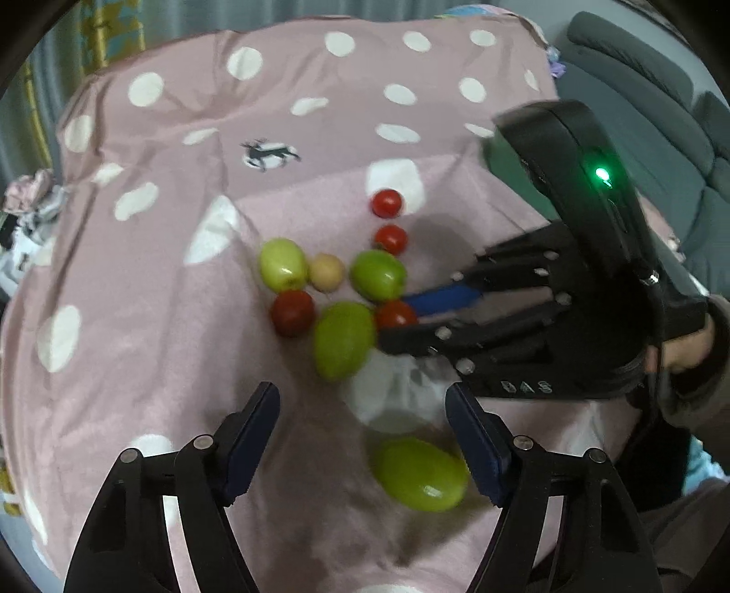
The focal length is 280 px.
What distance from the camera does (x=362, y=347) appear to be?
15.4 centimetres

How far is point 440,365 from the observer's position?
179 mm

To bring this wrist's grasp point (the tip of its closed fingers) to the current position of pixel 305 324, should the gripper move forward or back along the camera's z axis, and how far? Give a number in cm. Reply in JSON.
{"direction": "forward", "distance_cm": 4.1}

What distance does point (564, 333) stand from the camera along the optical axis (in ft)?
0.275

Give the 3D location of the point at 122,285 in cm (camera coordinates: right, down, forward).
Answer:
(-22.1, -2.3, 18.8)

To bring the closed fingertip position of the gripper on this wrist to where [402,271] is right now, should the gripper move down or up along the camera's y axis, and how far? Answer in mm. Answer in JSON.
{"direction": "up", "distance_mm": 61}

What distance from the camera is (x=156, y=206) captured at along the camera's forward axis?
24.2cm

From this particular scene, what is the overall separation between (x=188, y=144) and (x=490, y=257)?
1.497ft

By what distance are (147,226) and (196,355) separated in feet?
0.609

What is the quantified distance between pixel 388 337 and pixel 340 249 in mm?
99

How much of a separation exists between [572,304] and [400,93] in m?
0.578

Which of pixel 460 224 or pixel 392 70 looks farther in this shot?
pixel 392 70

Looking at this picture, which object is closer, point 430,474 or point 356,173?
point 430,474

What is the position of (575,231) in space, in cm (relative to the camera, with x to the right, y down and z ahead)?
(6.0, -2.3, 6.0)

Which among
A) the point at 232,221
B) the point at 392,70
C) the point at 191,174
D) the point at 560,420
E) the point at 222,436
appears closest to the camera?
the point at 222,436

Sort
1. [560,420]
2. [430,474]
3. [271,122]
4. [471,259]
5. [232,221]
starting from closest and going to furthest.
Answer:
[430,474]
[560,420]
[232,221]
[471,259]
[271,122]

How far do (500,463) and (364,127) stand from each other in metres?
0.450

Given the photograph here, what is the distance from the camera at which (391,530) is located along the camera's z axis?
0.114 meters

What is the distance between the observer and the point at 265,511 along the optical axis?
10.7 cm

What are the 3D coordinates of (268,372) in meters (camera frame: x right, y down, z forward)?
(-0.051, 0.033, 0.143)

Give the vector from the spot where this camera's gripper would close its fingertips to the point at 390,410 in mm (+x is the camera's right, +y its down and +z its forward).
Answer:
(17, 25, 31)

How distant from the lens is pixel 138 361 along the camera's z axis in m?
0.157

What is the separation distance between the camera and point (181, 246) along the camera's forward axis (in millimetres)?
215

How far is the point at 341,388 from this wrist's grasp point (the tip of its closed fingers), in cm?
3.9

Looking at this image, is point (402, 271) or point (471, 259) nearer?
point (402, 271)

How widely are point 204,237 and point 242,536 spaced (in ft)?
0.649

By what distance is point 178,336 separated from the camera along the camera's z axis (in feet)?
0.527
